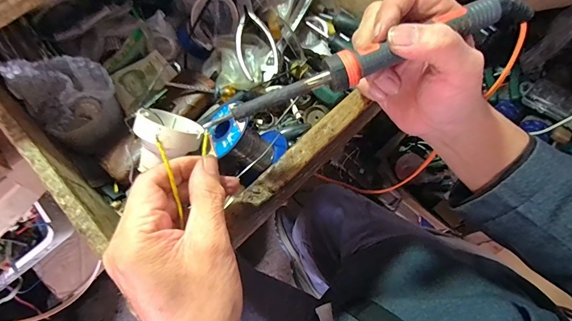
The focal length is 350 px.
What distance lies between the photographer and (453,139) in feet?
0.968

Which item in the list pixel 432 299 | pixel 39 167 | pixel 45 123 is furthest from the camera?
pixel 432 299

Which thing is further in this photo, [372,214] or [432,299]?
[372,214]

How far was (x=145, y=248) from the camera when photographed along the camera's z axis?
0.190m

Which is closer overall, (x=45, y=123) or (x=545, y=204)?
(x=545, y=204)

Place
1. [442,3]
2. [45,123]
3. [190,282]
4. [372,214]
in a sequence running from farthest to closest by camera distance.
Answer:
1. [372,214]
2. [45,123]
3. [442,3]
4. [190,282]

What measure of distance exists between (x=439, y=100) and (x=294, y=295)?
33.5cm

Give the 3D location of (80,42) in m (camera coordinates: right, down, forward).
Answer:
(-0.228, -0.131, 0.366)

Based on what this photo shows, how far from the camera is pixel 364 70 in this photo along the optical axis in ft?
0.800

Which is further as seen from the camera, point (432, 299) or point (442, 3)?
point (432, 299)

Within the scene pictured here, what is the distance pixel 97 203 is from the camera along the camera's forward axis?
32.4 cm

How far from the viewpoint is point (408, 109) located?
0.293 meters

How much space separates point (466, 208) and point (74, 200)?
0.344 meters

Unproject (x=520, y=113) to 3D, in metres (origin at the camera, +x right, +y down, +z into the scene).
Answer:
(0.384, -0.078, 0.606)

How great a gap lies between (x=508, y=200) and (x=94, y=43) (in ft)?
1.416

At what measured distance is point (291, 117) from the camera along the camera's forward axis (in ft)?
1.332

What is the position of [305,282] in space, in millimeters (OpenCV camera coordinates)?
(41, 290, 843)

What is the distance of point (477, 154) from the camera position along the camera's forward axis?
30.0 cm

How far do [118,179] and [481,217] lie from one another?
0.346m

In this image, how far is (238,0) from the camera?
1.333 feet

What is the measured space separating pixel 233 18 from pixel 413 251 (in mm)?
368

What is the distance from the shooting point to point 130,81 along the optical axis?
0.394 meters

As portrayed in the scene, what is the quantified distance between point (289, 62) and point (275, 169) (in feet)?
0.599
